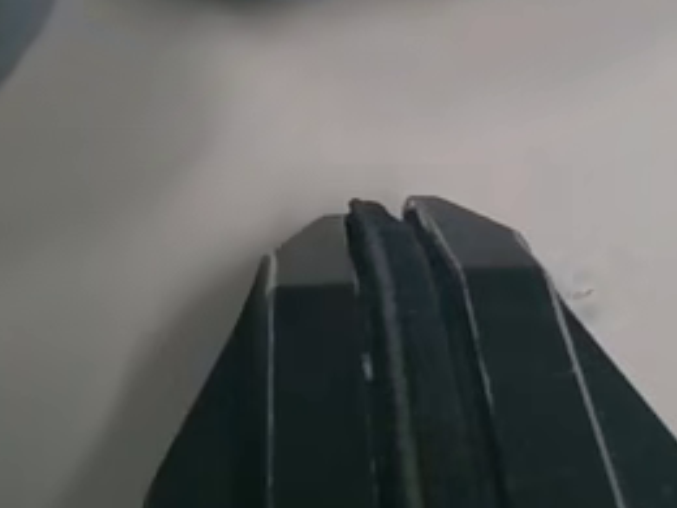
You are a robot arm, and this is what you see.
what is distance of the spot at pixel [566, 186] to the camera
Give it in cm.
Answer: Approx. 11.3cm
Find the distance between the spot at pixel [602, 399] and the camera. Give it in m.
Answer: Approx. 0.068m
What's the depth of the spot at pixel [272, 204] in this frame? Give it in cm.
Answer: Approx. 10.2cm
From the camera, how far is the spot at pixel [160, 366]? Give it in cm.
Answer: Approx. 9.5cm
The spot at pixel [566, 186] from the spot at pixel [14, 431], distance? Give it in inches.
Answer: Approx. 2.4in
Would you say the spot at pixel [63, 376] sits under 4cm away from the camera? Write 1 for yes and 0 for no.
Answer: 0
